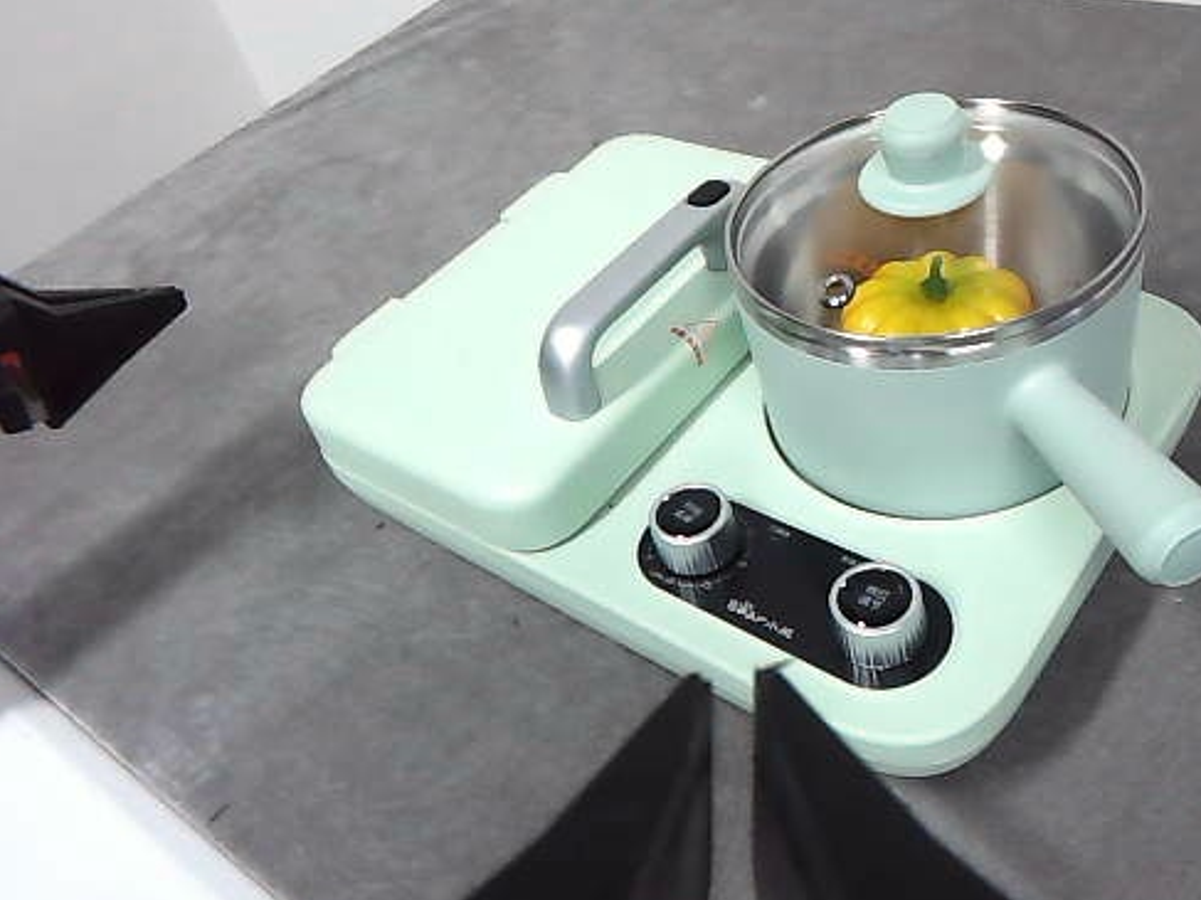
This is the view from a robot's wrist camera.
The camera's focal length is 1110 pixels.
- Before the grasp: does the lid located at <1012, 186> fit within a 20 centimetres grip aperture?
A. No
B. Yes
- B. Yes
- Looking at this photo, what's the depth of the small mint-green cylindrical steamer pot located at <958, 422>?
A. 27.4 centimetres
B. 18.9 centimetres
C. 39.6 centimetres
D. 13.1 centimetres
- C. 39.6 centimetres
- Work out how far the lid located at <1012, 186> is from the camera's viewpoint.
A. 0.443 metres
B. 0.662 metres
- A. 0.443 metres
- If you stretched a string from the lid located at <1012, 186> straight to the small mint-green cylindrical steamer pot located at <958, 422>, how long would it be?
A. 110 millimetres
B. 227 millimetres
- A. 110 millimetres
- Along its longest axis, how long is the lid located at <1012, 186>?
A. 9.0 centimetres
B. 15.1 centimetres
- B. 15.1 centimetres
